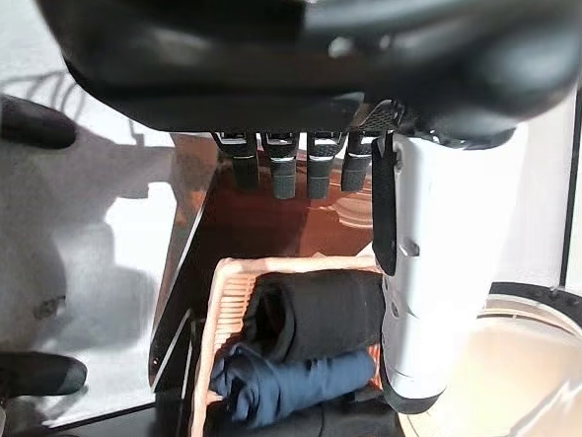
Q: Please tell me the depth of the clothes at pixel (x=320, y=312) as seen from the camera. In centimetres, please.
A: 24.8 cm from the camera.
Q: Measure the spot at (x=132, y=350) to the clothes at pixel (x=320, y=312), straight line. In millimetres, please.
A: Close to 380 mm.
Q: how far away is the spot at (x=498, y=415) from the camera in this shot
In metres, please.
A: About 0.331 m from the camera.
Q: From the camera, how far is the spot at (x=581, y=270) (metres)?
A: I'd estimate 1.076 m.
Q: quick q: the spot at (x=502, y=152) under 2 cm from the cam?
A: no
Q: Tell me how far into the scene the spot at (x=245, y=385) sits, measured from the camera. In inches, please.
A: The camera is 9.8 in from the spot at (x=245, y=385).
